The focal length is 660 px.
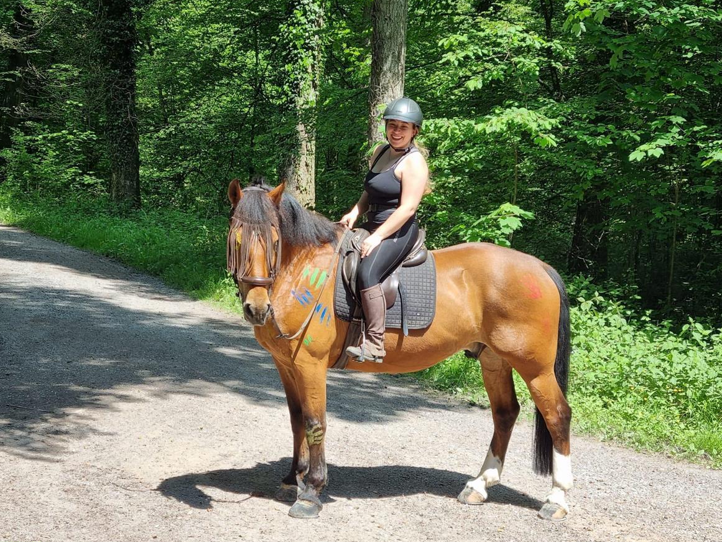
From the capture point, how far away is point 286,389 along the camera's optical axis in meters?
4.64

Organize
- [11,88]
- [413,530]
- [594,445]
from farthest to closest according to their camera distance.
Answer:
[11,88] → [594,445] → [413,530]

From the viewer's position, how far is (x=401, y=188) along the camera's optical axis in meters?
4.37

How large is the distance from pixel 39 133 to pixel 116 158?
685cm

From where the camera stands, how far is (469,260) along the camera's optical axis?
4.76 m

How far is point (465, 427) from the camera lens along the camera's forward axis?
649cm

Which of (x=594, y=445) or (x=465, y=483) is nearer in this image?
(x=465, y=483)

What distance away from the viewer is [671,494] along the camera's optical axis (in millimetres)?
4993

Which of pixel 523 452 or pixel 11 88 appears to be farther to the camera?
pixel 11 88

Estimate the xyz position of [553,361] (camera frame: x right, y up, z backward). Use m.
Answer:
(1.36, -0.64, -4.66)

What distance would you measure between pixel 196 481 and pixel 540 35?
10559mm

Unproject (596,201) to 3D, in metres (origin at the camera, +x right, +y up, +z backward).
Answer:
(4.48, 1.32, -12.55)

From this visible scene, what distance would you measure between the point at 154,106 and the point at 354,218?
2078 centimetres

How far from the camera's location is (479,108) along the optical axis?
37.5ft

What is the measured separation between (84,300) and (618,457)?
8148mm

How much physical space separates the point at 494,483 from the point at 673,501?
1332mm

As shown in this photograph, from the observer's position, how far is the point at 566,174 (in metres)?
12.4

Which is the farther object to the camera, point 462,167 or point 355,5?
point 355,5

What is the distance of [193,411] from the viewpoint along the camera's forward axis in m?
6.18

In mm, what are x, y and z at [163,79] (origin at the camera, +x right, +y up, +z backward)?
(-6126, 5934, -20530)

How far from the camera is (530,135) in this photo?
970cm

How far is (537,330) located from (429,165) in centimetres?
557

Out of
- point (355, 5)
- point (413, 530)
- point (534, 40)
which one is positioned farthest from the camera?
point (355, 5)
